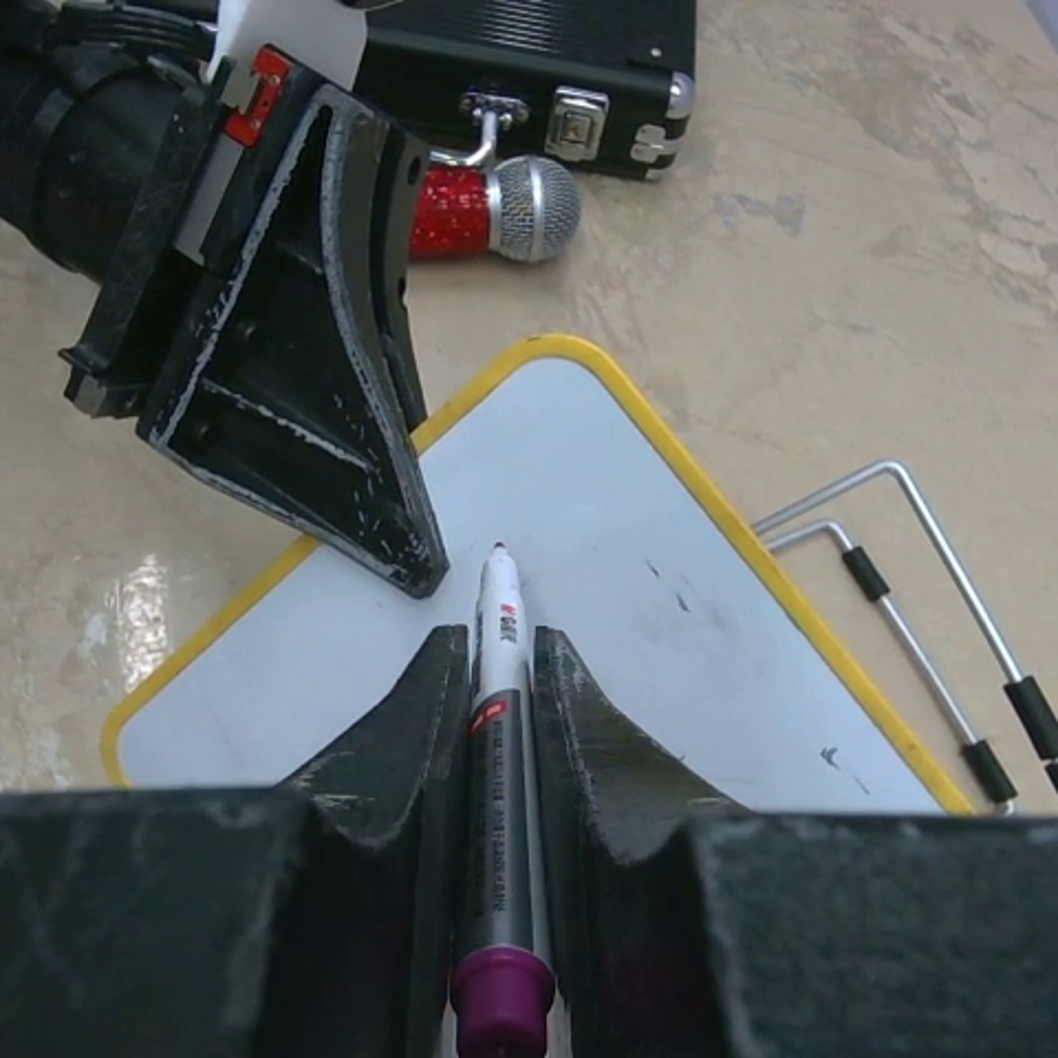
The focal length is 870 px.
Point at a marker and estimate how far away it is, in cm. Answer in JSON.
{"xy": [501, 986], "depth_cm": 8.1}
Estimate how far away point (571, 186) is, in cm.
42.3
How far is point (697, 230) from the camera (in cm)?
47.8
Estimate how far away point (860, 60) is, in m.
0.551
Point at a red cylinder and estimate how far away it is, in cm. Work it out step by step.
Pixel: (452, 214)
Edges: (450, 168), (450, 256)
Span in pixels = 256 - 168 = 88 px
True span ≈ 4.1 cm
Distance from the camera = focal length · true span / span in pixels = 870 · 4.1 / 88 = 40.5 cm
